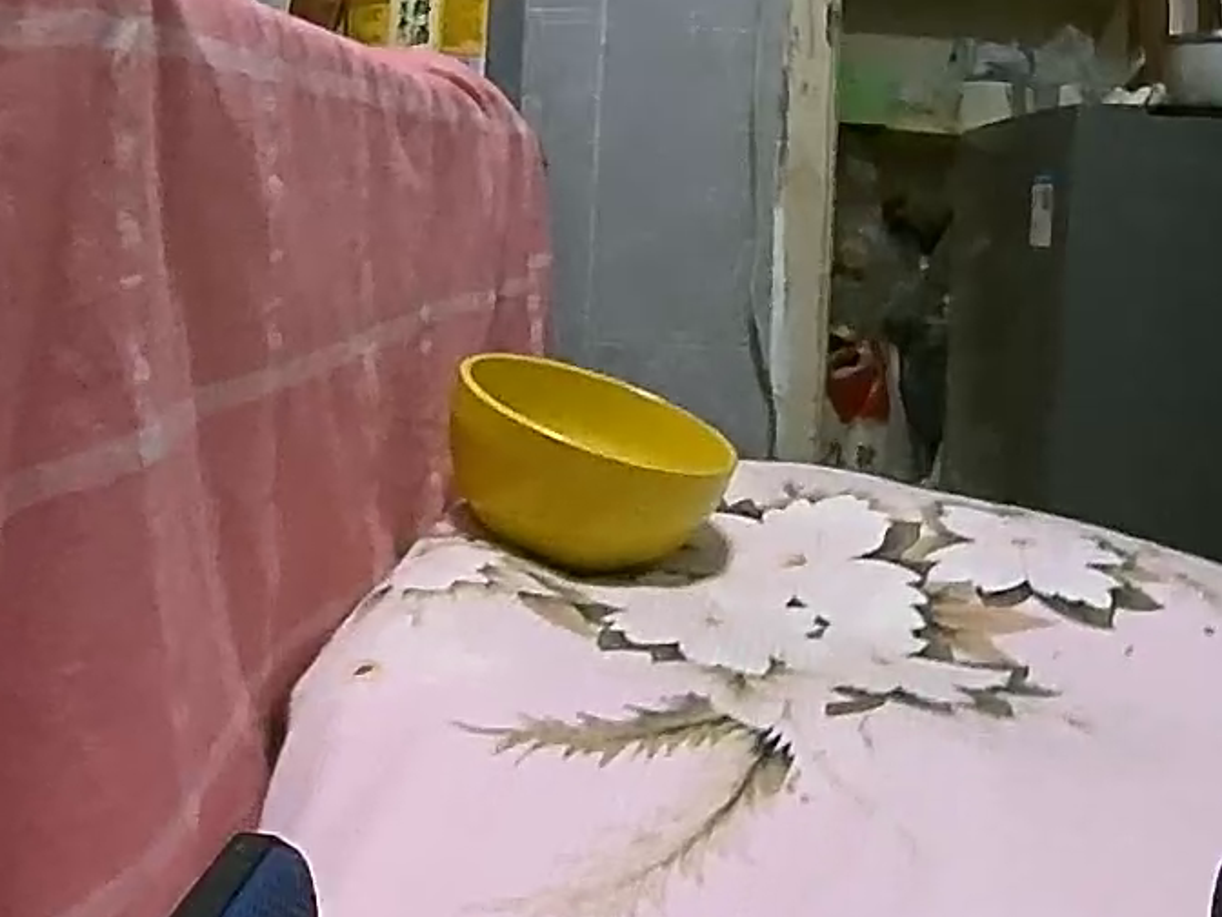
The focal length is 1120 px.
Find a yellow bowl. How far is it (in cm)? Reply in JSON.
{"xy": [579, 466], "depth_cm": 46.7}
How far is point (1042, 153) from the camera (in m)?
1.384
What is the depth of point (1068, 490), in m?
1.402
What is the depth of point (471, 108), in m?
0.602
